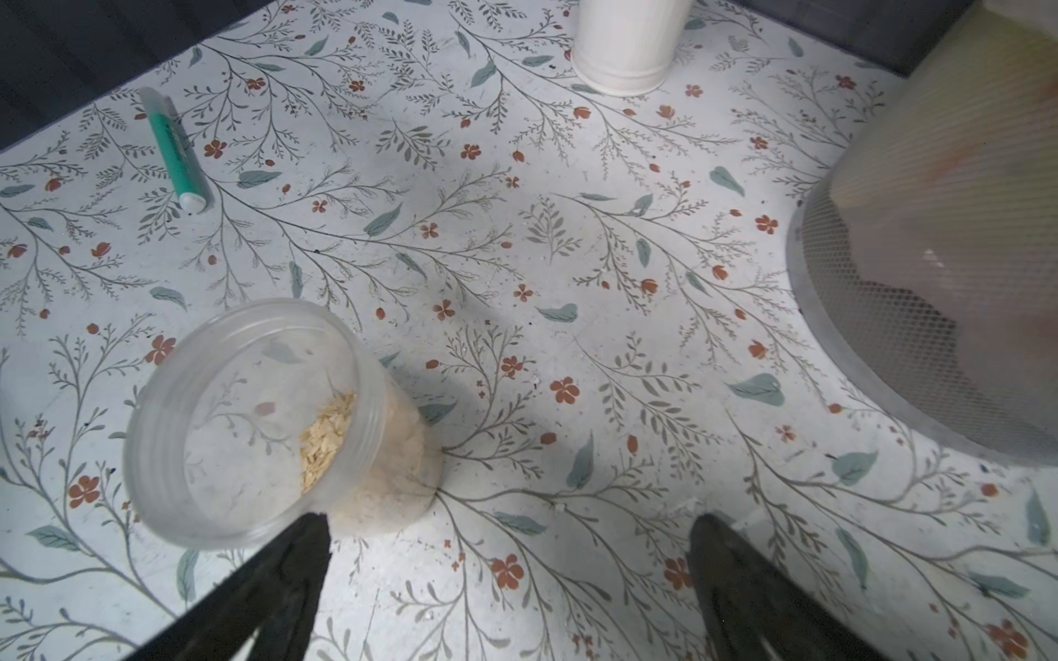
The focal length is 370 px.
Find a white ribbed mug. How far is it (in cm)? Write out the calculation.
Pixel: (626, 39)
Endpoints: (573, 48), (675, 48)
Apparent size = 675 - 573 = 102 px
Actual size ≈ 8.5 cm
Distance = focal length * actual size / apparent size = 370 * 8.5 / 102 = 30.8 cm
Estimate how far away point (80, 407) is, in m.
0.218
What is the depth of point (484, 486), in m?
0.206
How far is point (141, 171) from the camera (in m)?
0.290
